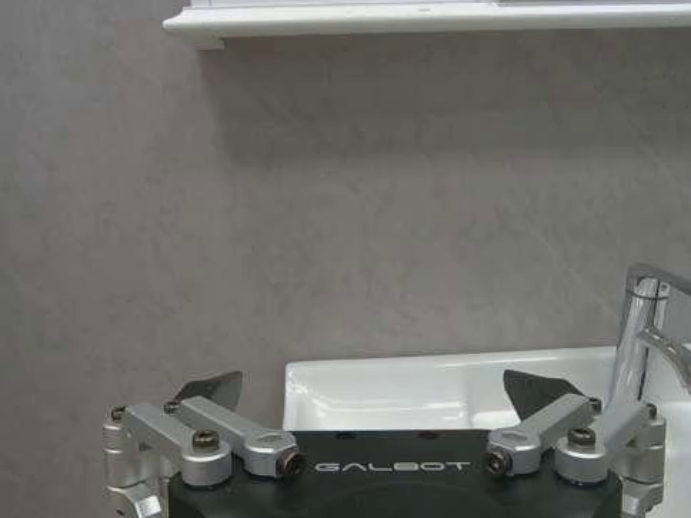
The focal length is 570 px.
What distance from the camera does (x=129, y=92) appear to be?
0.612 m

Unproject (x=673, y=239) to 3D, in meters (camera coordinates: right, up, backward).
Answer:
(0.395, 0.024, -0.674)

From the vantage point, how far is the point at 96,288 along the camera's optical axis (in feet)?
2.184

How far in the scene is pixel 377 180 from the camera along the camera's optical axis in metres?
0.643

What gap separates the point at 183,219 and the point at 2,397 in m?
0.330

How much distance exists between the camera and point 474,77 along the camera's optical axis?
24.33 inches

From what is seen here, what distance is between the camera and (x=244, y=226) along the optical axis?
2.139 ft

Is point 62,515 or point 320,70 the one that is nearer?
point 320,70

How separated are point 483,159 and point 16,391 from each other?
0.635 meters

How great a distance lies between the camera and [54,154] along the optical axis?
0.626 m

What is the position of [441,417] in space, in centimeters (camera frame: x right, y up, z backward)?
(11.2, -18.4, -65.5)

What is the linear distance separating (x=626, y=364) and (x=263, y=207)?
1.460ft

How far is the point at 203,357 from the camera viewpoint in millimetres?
692

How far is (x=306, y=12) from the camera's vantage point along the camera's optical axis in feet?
1.596

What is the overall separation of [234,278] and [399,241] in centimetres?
19.9

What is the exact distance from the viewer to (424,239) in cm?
66.2

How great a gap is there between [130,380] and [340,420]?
26.8cm

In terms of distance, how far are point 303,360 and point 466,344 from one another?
202 millimetres

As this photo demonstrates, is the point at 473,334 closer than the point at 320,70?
No

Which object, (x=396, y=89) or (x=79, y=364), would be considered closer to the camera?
(x=396, y=89)

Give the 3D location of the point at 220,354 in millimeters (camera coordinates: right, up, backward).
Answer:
(-153, -117, -691)
